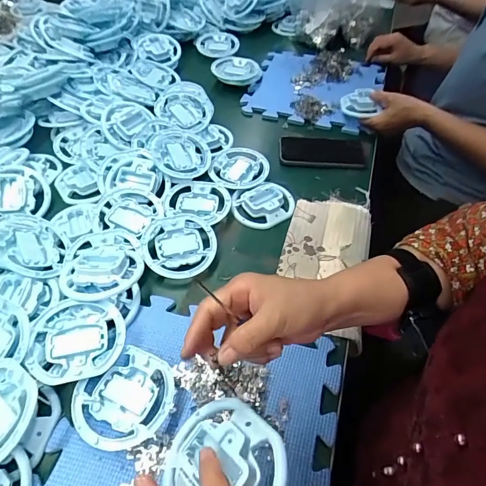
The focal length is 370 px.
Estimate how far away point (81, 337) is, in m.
0.419
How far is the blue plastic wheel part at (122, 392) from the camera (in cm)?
40.3
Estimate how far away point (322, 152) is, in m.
0.698
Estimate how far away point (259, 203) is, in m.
0.599
